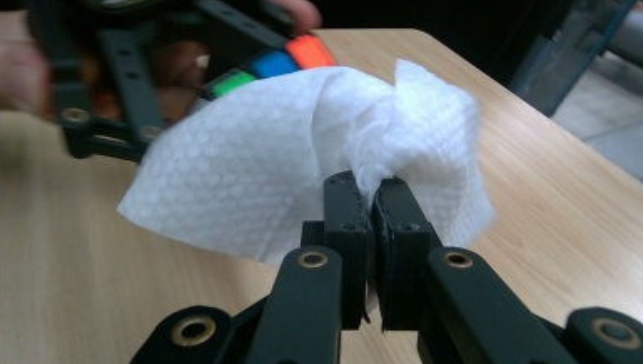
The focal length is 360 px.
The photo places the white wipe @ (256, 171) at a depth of 103 millimeters.
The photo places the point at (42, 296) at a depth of 204 millimeters.
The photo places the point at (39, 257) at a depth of 219 millimeters.
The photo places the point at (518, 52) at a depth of 1280 millimeters.
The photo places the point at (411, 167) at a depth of 98 millimeters.
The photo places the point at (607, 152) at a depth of 1795 millimeters.
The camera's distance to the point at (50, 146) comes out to 284 millimeters.
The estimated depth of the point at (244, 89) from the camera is 105 millimeters.
